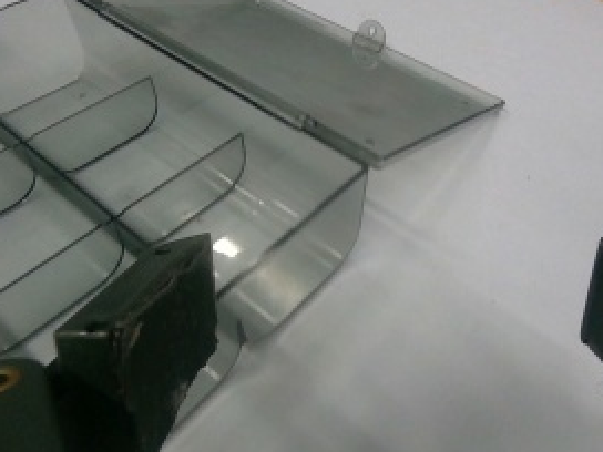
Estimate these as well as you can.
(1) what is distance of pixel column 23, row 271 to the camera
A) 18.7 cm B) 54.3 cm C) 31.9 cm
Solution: A)
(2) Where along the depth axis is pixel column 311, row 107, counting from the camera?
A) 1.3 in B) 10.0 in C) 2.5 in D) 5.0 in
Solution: B)
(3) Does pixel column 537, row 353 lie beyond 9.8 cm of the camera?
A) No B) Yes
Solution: B)
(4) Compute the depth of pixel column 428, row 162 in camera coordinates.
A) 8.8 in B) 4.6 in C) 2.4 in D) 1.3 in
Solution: A)
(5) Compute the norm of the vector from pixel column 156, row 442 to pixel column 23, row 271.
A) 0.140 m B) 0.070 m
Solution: A)
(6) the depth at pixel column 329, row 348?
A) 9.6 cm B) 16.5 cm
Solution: B)
